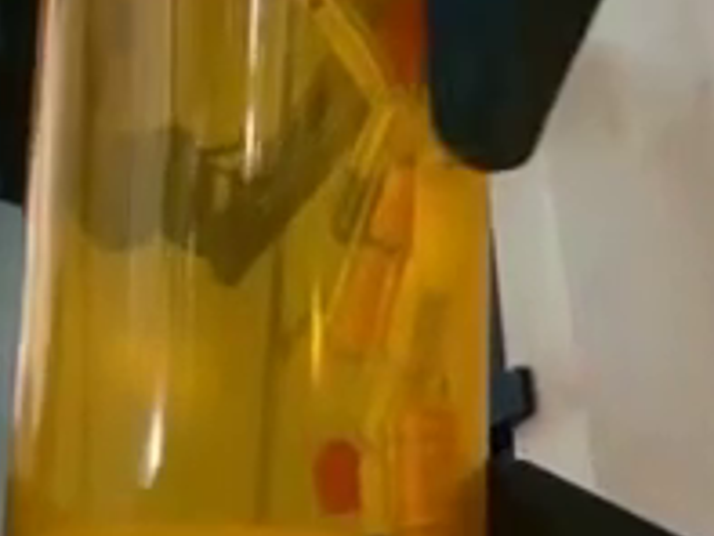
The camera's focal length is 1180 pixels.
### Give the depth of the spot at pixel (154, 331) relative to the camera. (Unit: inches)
The camera is 3.4 in from the spot at pixel (154, 331).

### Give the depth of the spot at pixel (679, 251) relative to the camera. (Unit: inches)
The camera is 19.9 in from the spot at pixel (679, 251).

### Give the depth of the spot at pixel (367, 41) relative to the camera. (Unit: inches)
The camera is 3.6 in from the spot at pixel (367, 41).

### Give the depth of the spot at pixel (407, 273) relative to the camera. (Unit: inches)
The camera is 3.6 in from the spot at pixel (407, 273).

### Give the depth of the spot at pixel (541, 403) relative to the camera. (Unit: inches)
The camera is 21.2 in from the spot at pixel (541, 403).

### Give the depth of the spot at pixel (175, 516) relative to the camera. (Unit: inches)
The camera is 3.4 in from the spot at pixel (175, 516).

